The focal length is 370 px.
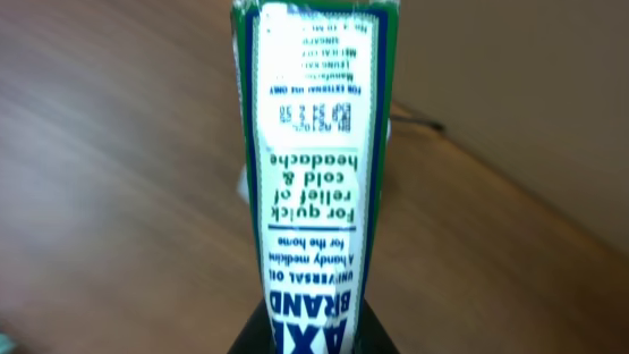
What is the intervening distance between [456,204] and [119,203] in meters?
0.342

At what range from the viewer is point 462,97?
1.269ft

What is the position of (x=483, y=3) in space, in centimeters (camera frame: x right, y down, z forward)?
(13.9, -14.2, 29.8)

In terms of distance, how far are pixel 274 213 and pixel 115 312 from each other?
0.300 m

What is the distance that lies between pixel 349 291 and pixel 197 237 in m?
0.291

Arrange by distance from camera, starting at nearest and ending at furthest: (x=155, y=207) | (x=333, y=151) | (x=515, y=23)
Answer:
1. (x=333, y=151)
2. (x=515, y=23)
3. (x=155, y=207)

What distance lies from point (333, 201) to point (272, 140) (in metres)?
0.015

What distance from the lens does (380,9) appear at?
63 millimetres

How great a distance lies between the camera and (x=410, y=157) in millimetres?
415

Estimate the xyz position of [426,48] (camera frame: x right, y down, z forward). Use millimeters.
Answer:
(111, -127, 361)

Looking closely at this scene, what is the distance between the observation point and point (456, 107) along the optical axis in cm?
40.4

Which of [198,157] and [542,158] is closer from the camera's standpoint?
[198,157]

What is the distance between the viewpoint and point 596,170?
37.5 centimetres

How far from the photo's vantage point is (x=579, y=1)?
263 mm

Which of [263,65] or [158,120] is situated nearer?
[263,65]

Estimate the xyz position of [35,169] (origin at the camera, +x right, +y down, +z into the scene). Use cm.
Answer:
(-24.3, -0.6, 31.9)

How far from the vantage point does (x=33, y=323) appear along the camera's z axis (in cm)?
28.3

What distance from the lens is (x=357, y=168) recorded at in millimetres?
63

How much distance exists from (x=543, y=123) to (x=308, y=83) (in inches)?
14.93

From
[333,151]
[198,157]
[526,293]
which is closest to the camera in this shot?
[333,151]

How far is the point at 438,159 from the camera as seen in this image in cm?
42.3

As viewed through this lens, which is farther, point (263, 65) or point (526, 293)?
point (526, 293)
